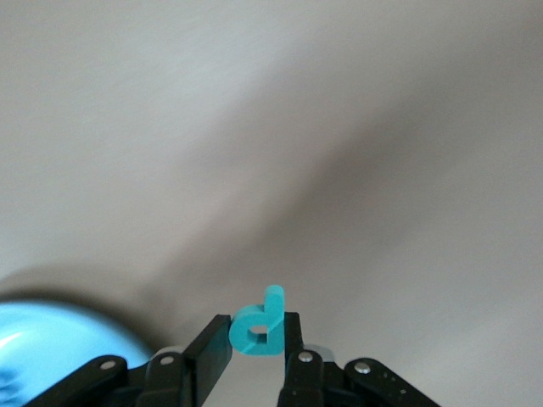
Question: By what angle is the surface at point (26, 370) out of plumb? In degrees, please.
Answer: 89°

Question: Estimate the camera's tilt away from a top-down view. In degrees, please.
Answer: 17°

